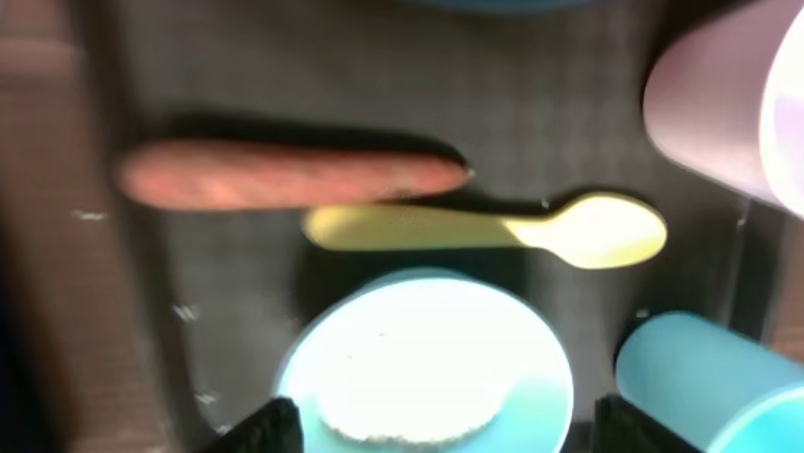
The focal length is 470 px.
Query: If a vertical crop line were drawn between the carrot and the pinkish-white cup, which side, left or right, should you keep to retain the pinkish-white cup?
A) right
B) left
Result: A) right
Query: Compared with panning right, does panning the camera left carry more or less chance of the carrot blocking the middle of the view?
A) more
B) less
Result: A) more
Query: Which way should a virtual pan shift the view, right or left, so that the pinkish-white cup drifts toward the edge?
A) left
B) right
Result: A) left
